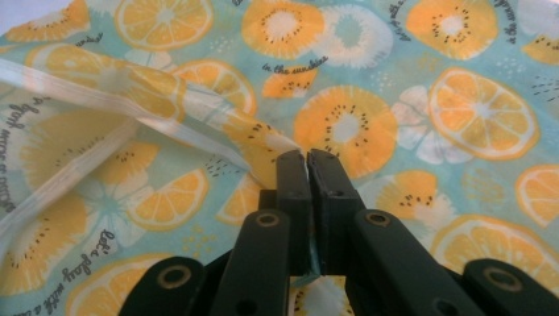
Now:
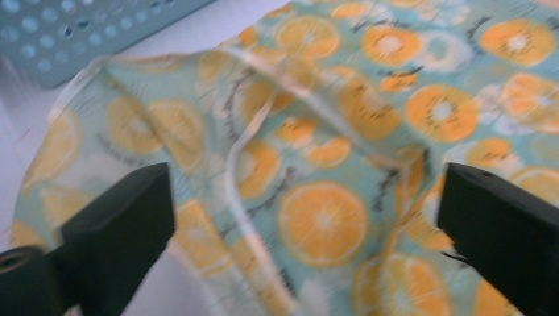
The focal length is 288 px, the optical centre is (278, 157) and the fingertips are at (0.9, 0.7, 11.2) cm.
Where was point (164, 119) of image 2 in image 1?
out of view
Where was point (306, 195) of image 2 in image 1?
[118, 283]
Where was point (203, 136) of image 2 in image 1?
out of view
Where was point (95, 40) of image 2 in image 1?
out of view
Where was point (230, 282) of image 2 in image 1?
out of view
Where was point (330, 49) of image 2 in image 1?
[196, 32]
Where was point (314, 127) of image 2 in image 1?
[159, 149]
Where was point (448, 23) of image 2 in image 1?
out of view
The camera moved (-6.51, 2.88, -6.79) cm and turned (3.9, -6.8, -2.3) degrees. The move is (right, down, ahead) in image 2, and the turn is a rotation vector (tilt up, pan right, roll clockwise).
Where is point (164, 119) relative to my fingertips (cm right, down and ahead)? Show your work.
Match in image 1: out of view, so can't triangulate
Depth by eye: about 19.2 cm
Right of the camera = (x - centre x) * depth / focal length = (164 - 278) * 19.2 / 288 = -7.6 cm
Down from the camera = (y - centre y) * depth / focal length = (119 - 157) * 19.2 / 288 = -2.5 cm
Offset = (right, down, depth) - fingertips = (-7.6, -2.5, 19.2) - (0.9, 0.7, 11.2) = (-8.5, -3.2, 8.0) cm
Between the fingers? no
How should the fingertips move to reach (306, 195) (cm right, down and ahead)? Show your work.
Match in image 1: (118, 283)
Lens distortion: small
With the camera's turn undone = (118, 283) rotated by (-3.9, 6.8, 2.3) degrees = (151, 293)
Parallax in x = 151 - 306 = -155 px
Pixels from centre = 151 - 278 = -127 px
Depth = (focal length * move right - pixels from centre * move ahead) / parallax = (288 * (-6.51) - (-127) * (-6.79)) / (-155) = (-1874.88 - 862.33) / (-155) = -2737.21 / (-155) = 17.7 cm
Right of the camera = (x - centre x) * depth / focal length = (306 - 278) * 17.7 / 288 = 1.7 cm
Down from the camera = (y - centre y) * depth / focal length = (195 - 157) * 17.7 / 288 = 2.3 cm
Offset = (right, down, depth) - fingertips = (1.7, 2.3, 17.7) - (0.9, 0.7, 11.2) = (0.8, 1.6, 6.5) cm
Between the fingers? no
